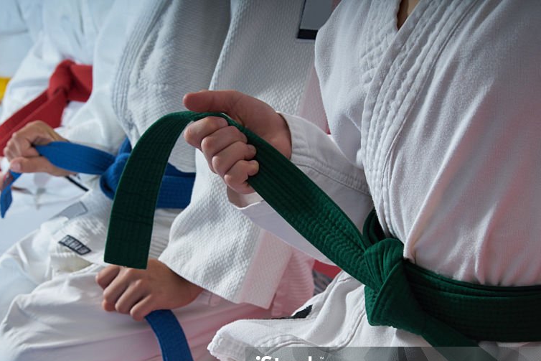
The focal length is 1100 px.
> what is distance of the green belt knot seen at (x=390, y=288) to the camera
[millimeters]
about 1030 mm
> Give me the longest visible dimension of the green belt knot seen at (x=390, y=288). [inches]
about 3.3 in
